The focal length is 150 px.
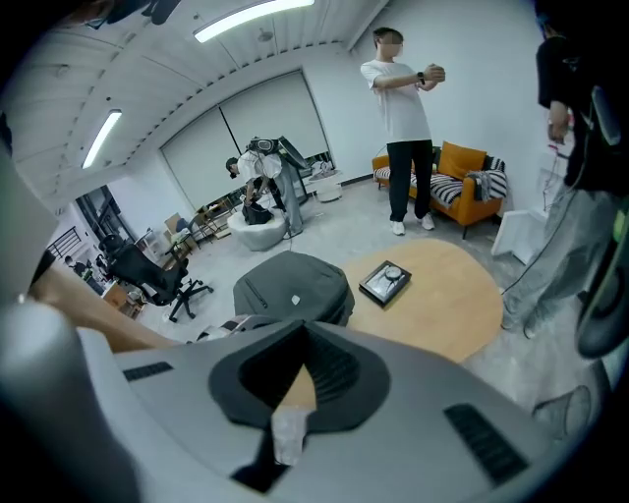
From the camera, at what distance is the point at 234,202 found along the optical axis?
2.985 m

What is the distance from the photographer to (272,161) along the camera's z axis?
1.384 m

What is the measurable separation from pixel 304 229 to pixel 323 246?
0.513m

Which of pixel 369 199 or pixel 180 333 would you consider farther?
pixel 369 199

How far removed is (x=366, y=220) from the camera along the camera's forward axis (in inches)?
64.28

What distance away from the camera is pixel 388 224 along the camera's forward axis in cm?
144.4

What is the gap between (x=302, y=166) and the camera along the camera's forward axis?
4.745ft

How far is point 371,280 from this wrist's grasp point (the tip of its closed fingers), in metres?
0.429

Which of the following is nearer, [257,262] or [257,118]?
[257,262]

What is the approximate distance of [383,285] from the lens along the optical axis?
44.4 centimetres

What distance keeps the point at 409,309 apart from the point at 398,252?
0.828 ft

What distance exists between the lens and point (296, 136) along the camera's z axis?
244.0 centimetres

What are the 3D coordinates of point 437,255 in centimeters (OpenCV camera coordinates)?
(49.5, 2.1, 47.0)

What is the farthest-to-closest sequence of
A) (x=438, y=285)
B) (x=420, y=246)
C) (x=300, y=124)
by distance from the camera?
(x=300, y=124), (x=420, y=246), (x=438, y=285)

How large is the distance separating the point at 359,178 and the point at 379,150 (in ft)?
2.341

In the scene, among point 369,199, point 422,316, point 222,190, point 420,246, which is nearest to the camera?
point 422,316

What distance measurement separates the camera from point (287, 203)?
1.657 meters

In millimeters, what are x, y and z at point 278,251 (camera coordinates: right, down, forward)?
(-358, 16, 1693)

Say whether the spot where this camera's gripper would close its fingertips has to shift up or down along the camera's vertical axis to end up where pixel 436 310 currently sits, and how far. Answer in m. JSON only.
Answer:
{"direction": "down", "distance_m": 0.122}

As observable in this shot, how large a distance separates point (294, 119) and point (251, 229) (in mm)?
2351

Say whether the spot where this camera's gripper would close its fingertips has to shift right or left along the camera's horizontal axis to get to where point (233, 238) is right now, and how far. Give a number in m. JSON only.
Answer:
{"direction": "left", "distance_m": 1.393}

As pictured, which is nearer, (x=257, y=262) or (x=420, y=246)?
(x=420, y=246)

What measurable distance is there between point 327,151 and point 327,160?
0.180 metres

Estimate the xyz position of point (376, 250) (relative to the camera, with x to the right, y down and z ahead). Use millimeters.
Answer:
(583, -5, 1222)

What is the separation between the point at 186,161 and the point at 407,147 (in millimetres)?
3817

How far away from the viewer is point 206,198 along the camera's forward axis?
283.7cm

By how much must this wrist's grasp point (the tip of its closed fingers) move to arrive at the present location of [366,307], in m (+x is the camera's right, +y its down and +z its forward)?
(0.185, 0.128, 0.327)
